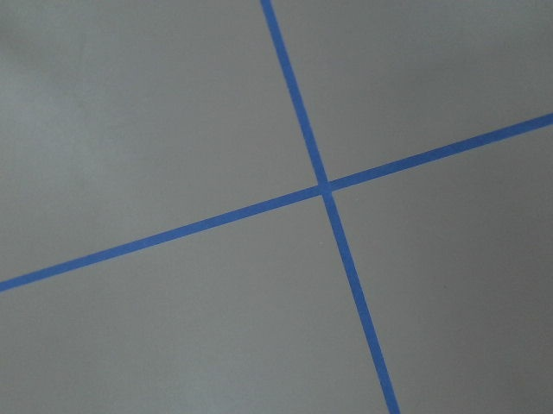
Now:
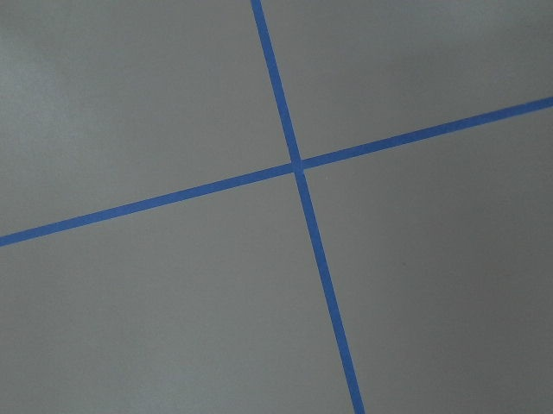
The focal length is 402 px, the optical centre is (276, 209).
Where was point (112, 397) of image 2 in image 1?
out of view
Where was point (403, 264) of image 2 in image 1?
[443, 286]
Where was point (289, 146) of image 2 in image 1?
[314, 167]
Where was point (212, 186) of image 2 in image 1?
[237, 213]
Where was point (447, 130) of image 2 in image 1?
[483, 142]
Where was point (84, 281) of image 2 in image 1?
[113, 316]
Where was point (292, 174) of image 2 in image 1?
[320, 197]
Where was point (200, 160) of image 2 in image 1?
[224, 187]
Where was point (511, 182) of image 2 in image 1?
out of view
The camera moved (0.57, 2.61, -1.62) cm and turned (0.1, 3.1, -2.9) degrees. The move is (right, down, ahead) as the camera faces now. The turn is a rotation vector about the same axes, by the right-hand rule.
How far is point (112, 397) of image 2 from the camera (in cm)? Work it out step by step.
In image 1: out of view, so can't triangulate
Depth by eye ≈ 41.9 cm
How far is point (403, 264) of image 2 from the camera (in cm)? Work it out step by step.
In image 1: (443, 286)
Lens distortion: small
With the camera's turn undone = (443, 286) rotated by (-0.1, -3.1, 2.9) degrees = (414, 293)
Shift in y = 293 - 264 = 29 px
Pixels from centre = 293 - 209 = 84 px
Depth = (focal length * move down - pixels from centre * move ahead) / shift = (402 * 2.61 - 84 * (-1.62)) / 29 = (1049.22 - (-136.08)) / 29 = 1185.3 / 29 = 40.9 cm
